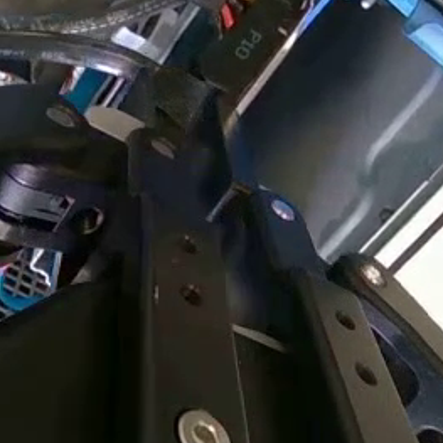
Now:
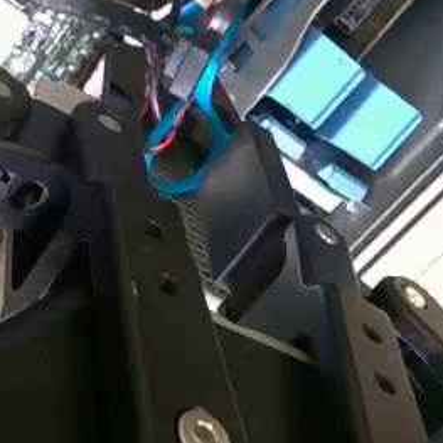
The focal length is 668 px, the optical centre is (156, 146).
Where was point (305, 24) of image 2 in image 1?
hidden
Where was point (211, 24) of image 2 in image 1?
hidden
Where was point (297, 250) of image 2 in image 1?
on the gripper
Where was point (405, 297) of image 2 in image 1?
on the gripper
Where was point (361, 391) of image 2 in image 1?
on the gripper
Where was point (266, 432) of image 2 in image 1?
on the gripper
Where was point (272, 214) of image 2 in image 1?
on the gripper
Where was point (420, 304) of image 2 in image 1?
on the gripper
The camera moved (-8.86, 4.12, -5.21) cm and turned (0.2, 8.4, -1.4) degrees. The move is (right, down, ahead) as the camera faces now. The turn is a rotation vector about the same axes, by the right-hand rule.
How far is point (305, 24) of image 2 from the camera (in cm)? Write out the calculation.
In image 1: hidden, so can't triangulate
Depth by eye ≈ 22.1 cm
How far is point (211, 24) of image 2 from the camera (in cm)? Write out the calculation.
In image 1: hidden, so can't triangulate
Depth by eye ≈ 24.1 cm
